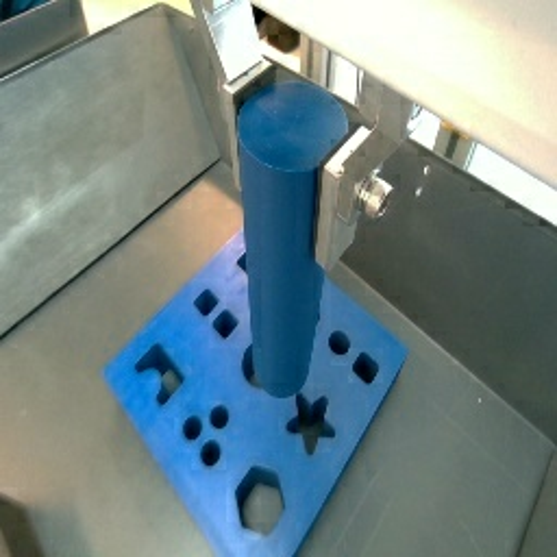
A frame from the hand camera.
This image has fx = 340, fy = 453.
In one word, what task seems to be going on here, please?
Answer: Insertion
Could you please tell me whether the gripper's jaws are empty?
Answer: No, the gripper's jaws are not empty.
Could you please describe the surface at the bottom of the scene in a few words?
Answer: A grey, flat-bottomed bin
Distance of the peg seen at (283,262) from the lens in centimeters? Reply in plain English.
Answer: The peg seen at (283,262) lies at roughly 13.7 centimeters from the camera.
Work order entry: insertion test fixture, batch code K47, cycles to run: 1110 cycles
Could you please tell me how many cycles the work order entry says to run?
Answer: The work order entry says to run 1110 cycles.
